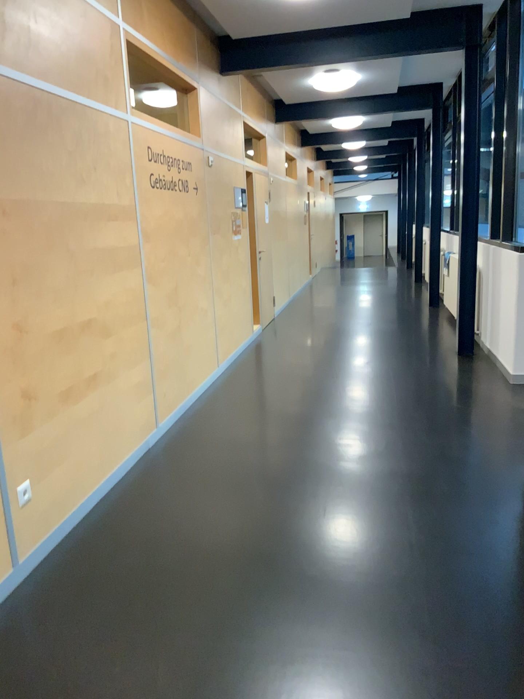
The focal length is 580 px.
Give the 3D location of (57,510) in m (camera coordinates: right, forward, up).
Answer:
(-0.94, 2.68, -0.78)

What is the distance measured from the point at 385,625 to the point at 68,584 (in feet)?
4.19

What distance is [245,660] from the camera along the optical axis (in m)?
1.93

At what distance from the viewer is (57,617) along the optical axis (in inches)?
86.6

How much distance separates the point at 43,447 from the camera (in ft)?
8.46

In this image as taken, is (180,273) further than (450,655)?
Yes

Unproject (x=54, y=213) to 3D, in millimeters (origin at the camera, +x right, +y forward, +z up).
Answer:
(-953, 2689, 595)

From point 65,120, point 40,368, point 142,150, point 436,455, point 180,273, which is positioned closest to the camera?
point 40,368

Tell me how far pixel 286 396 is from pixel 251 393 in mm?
326

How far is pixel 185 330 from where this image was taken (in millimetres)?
4570

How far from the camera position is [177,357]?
14.5ft

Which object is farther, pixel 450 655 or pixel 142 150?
pixel 142 150

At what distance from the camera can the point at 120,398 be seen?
338 centimetres

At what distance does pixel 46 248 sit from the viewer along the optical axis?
2.61m

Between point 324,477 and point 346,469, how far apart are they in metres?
0.16

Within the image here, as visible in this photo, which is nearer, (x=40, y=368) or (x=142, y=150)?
(x=40, y=368)

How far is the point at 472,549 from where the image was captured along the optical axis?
250cm

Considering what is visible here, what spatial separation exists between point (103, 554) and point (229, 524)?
1.94ft

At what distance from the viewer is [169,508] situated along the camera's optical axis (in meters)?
3.00

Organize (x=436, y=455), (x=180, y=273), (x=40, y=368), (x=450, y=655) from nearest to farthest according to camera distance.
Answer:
(x=450, y=655) → (x=40, y=368) → (x=436, y=455) → (x=180, y=273)

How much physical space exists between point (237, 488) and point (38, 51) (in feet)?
7.73

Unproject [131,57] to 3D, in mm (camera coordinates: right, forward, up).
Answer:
(-831, 3721, 1819)

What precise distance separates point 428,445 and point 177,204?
248 centimetres
